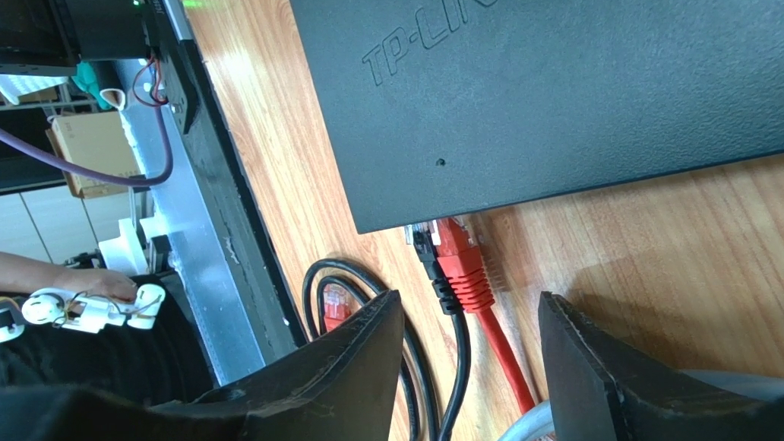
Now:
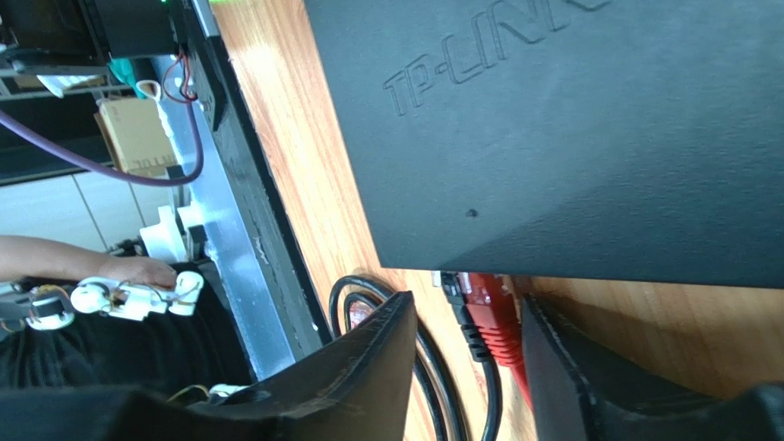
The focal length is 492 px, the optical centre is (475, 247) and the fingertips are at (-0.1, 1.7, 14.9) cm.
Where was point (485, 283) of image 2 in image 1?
[454, 236]
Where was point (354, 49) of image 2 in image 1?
[335, 30]
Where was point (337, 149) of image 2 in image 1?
[313, 136]
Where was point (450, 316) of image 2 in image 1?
[422, 274]
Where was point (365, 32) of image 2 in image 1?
[345, 13]
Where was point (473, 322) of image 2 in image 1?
[443, 274]
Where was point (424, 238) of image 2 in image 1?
[397, 193]
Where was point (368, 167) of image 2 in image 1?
[346, 137]
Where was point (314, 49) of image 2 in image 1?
[294, 38]
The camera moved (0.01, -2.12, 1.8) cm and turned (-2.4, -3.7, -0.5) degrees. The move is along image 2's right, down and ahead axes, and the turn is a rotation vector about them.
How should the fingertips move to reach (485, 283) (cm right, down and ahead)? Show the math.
Match in image 1: (454, 236)
Lens distortion: small
Without the rotation = (454, 236) rotated by (2.4, 3.7, 0.5) degrees = (486, 215)
Disparity in y = 215 - 283 = -68 px
Pixels from centre = 215 - 247 = -32 px
Depth = (focal length * move down - pixels from centre * move ahead) / disparity = (492 * (-2.12) - (-32) * 1.8) / (-68) = (-1043.04 - (-57.6)) / (-68) = -985.44 / (-68) = 14.5 cm
Right of the camera = (x - centre x) * depth / focal length = (485 - 475) * 14.5 / 492 = 0.3 cm
Down from the camera = (y - centre y) * depth / focal length = (283 - 247) * 14.5 / 492 = 1.1 cm
Offset = (right, down, depth) - fingertips = (0.3, 1.1, 14.5) - (-0.1, 1.7, 14.9) = (0.4, -0.6, -0.4) cm
Would the fingertips close on that exact spot? yes
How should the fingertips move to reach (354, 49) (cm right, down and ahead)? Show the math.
Match in image 1: (335, 30)
Lens distortion: small
Without the rotation = (335, 30) rotated by (2.4, 3.7, 0.5) degrees = (368, 8)
Disparity in y = 8 - 49 = -41 px
Pixels from centre = 8 - 247 = -239 px
Depth = (focal length * move down - pixels from centre * move ahead) / disparity = (492 * (-2.12) - (-239) * 1.8) / (-41) = (-1043.04 - (-430.2)) / (-41) = -612.84 / (-41) = 14.9 cm
Right of the camera = (x - centre x) * depth / focal length = (354 - 475) * 14.9 / 492 = -3.7 cm
Down from the camera = (y - centre y) * depth / focal length = (49 - 247) * 14.9 / 492 = -6.0 cm
Offset = (right, down, depth) - fingertips = (-3.7, -6.0, 14.9) - (-0.1, 1.7, 14.9) = (-3.6, -7.7, 0.0) cm
Would the fingertips close on that exact spot? no
